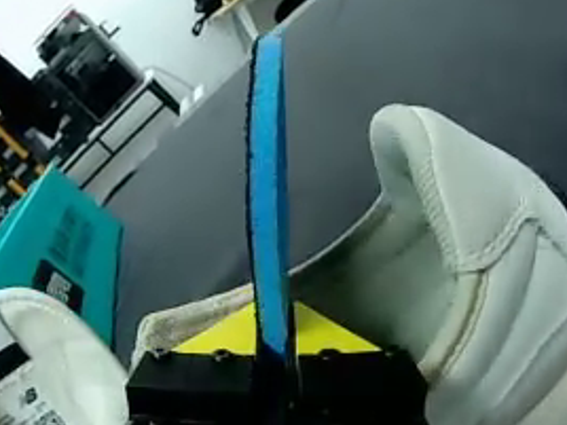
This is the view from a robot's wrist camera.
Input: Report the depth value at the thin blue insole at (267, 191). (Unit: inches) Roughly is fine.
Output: 4 inches
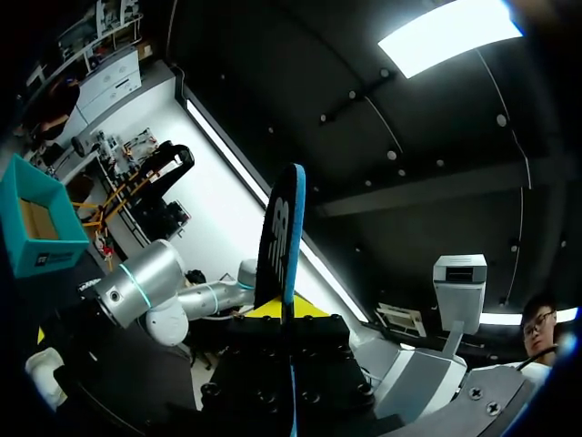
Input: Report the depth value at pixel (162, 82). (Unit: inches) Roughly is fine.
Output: 79 inches
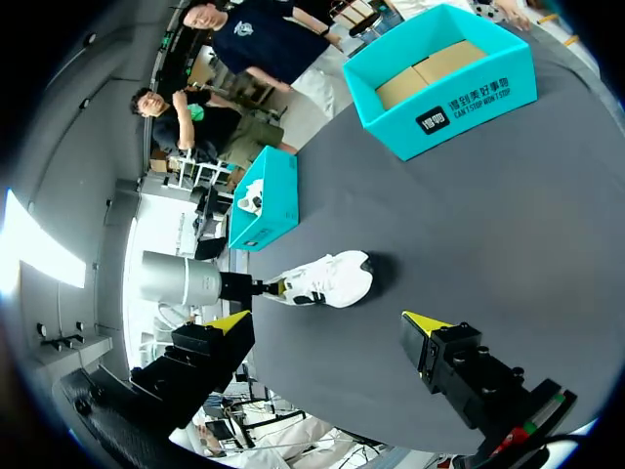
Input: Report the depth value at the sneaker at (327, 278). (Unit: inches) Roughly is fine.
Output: 16 inches
